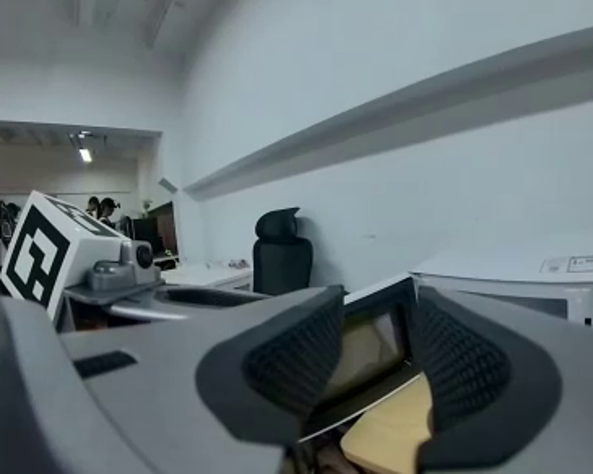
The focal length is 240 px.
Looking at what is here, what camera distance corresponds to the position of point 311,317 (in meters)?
0.10

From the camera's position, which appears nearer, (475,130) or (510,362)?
(510,362)

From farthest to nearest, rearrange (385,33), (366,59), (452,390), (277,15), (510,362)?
(277,15)
(366,59)
(385,33)
(452,390)
(510,362)

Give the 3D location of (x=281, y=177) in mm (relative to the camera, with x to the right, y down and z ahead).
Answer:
(-97, -354, 1501)

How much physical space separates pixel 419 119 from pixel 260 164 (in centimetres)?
116.6

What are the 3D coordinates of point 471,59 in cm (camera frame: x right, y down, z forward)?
(45.9, -47.2, 43.0)

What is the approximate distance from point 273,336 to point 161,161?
10.425ft

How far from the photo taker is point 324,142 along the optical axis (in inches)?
46.02

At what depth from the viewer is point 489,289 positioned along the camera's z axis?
0.35 metres

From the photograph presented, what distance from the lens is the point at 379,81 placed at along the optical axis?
68.3 cm

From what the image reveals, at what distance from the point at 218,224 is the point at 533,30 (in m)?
2.59

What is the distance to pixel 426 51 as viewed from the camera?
1.723 ft

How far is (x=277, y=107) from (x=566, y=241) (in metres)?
1.28

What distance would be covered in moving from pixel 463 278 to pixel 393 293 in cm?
14.3

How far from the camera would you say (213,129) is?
6.163ft

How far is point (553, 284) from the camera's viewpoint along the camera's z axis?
0.25 meters

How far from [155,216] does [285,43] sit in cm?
367.4

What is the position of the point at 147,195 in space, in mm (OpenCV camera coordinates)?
(-2507, -559, 4036)

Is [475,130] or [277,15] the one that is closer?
[475,130]

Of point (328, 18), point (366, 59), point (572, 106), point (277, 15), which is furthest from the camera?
point (277, 15)

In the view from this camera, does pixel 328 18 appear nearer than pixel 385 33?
No

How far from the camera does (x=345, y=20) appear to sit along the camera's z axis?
2.415 ft

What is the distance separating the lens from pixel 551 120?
402mm
